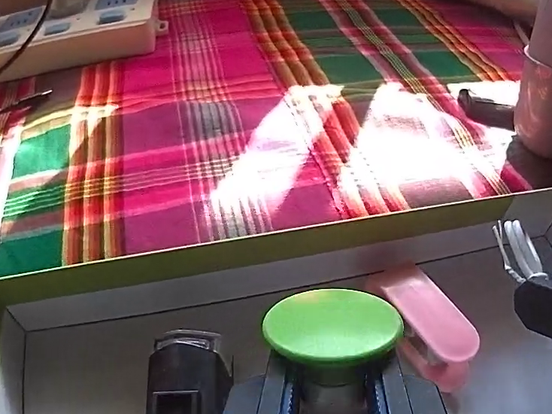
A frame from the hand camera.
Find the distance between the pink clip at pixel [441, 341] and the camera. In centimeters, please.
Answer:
Roughly 14.4 cm from the viewpoint.
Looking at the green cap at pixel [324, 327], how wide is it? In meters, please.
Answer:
Around 0.033 m, I'd say.
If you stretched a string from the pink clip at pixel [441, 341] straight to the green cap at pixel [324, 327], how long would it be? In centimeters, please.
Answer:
About 5.5 cm.
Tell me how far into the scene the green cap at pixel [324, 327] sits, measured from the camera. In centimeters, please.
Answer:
Estimated at 10.6 cm.
